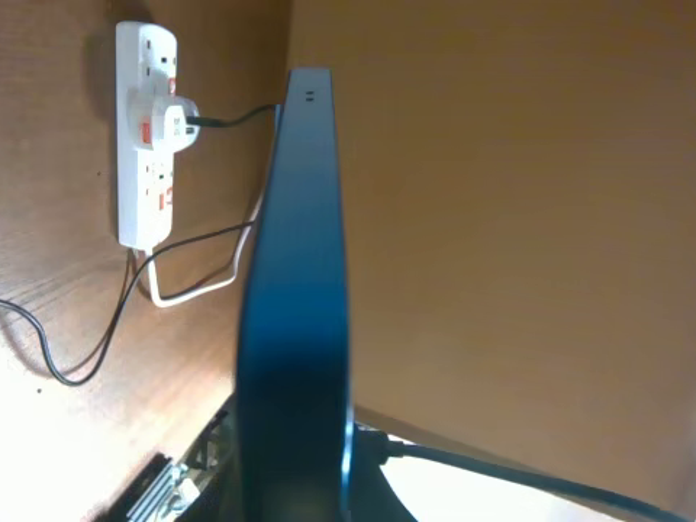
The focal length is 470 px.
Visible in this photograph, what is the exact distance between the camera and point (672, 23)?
62.1 centimetres

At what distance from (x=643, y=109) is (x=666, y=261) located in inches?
8.46

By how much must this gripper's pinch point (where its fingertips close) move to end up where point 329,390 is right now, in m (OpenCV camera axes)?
(0.006, -0.017, -0.032)

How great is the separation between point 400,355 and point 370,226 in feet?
0.804

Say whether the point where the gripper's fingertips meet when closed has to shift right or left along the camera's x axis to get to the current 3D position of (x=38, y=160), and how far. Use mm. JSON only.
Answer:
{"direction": "left", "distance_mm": 228}

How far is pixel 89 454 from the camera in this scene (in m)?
0.484

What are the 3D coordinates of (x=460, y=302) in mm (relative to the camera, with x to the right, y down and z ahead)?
(187, 70, 806)

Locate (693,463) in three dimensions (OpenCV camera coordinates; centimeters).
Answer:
(53.0, 31.2, 75.8)

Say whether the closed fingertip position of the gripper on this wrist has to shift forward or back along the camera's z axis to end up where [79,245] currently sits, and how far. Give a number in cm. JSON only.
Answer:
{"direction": "forward", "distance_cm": 30.9}

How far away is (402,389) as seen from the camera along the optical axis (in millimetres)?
891

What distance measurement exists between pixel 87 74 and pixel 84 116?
0.034 meters

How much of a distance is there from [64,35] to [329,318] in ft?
1.279

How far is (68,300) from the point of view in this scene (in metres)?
0.406

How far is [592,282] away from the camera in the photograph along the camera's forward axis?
733 mm

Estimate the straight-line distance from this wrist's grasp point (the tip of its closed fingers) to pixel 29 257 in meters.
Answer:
0.357

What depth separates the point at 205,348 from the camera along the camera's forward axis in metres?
0.713

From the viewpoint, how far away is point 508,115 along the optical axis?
2.313 feet

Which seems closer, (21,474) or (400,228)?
(21,474)

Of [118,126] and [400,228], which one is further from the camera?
[400,228]

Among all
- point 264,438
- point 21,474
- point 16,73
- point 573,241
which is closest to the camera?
point 264,438

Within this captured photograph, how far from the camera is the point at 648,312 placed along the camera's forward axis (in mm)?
721

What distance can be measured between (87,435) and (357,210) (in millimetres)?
525

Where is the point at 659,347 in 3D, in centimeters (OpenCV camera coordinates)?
(46.1, 12.9, 72.9)

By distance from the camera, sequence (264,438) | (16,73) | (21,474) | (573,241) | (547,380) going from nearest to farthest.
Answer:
(264,438), (16,73), (21,474), (573,241), (547,380)

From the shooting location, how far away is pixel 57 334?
401mm

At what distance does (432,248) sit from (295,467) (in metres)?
0.746

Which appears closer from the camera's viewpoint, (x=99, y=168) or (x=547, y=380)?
(x=99, y=168)
